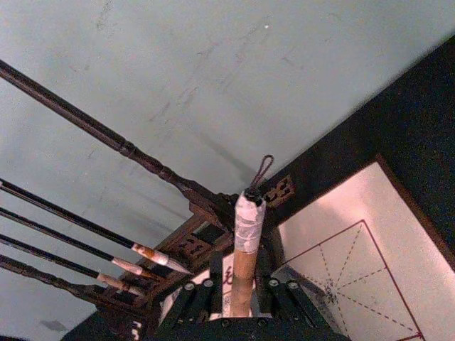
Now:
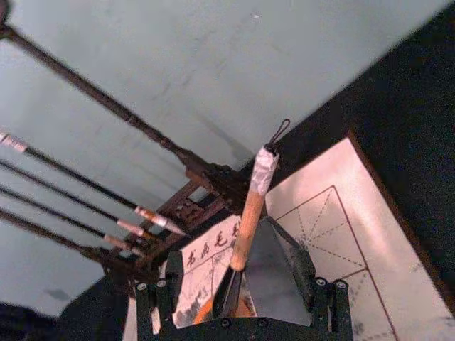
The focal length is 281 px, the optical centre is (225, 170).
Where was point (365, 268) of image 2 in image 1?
[418, 335]
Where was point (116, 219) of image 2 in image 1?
[110, 258]
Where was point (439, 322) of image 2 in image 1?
out of view
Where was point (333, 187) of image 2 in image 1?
[362, 222]
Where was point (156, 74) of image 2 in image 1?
[153, 92]
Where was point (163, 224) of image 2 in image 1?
[164, 262]
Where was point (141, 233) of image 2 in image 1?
[139, 272]
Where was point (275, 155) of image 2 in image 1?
moved
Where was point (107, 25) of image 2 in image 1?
[98, 40]
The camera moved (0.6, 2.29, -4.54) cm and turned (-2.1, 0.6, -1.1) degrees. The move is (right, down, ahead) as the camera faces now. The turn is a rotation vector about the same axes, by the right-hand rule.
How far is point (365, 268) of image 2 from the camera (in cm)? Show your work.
Same point in image 1: (418, 335)
Lens distortion: small
With the camera's turn undone = (418, 335) rotated by (2.1, -0.6, 1.1) degrees = (407, 324)
Parallax in y = 324 - 268 = 56 px
Pixels from centre = 324 - 170 = 154 px
Depth = (focal length * move down - pixels from centre * move ahead) / parallax = (281 * 2.29 - 154 * (-4.54)) / 56 = (643.49 - (-699.16)) / 56 = 1342.65 / 56 = 24.0 cm
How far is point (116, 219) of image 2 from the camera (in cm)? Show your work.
Same point in image 1: (110, 258)
Lens distortion: small
With the camera's turn undone = (110, 258) rotated by (2.1, -0.6, 1.1) degrees = (106, 245)
Parallax in y = 245 - 219 = 26 px
Pixels from centre = 245 - 170 = 75 px
Depth = (focal length * move down - pixels from centre * move ahead) / parallax = (281 * 2.29 - 75 * (-4.54)) / 26 = (643.49 - (-340.5)) / 26 = 983.99 / 26 = 37.8 cm
